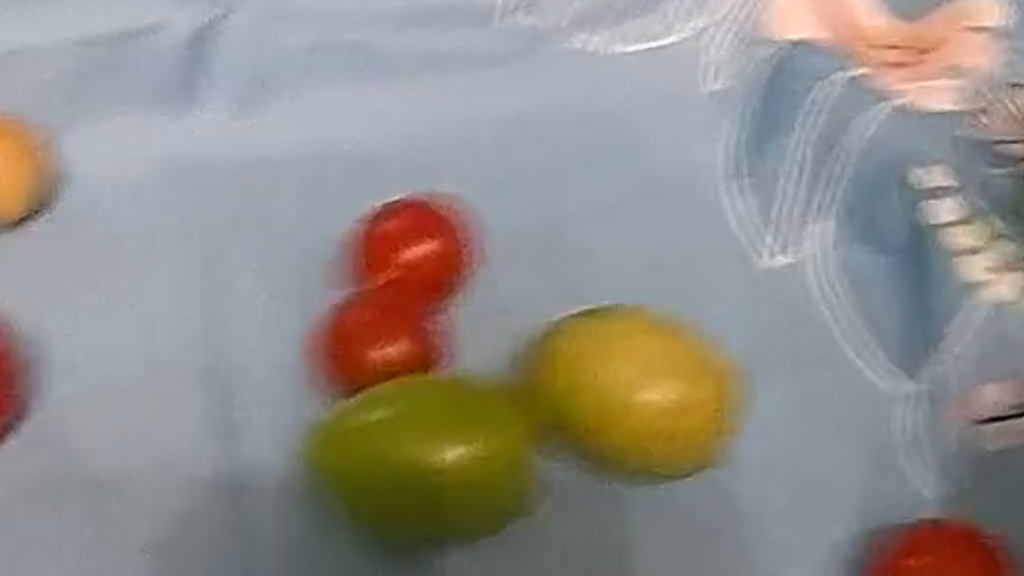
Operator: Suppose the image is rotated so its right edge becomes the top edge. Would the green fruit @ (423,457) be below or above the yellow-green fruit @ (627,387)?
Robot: below
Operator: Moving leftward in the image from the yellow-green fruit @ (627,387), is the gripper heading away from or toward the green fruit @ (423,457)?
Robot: toward
